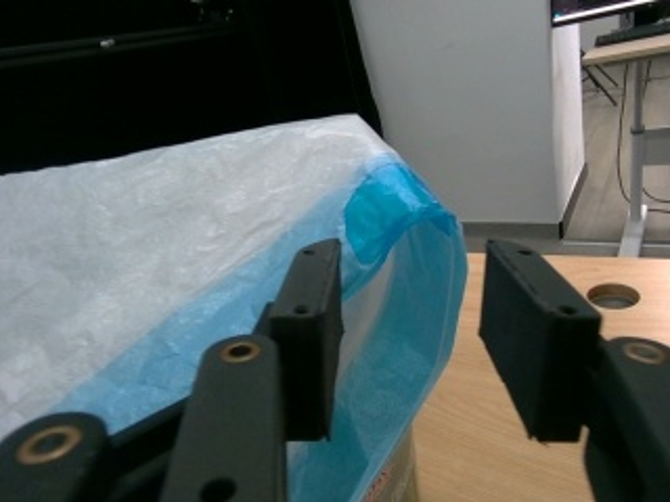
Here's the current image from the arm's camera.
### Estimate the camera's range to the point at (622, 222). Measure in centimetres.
176.1

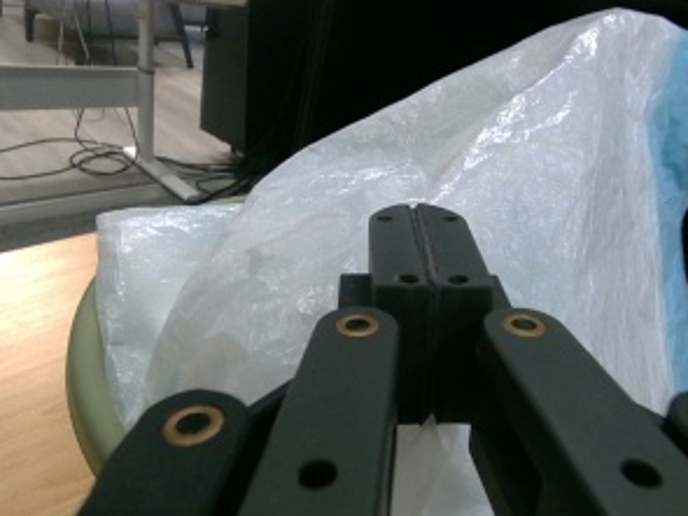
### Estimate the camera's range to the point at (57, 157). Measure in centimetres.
204.6

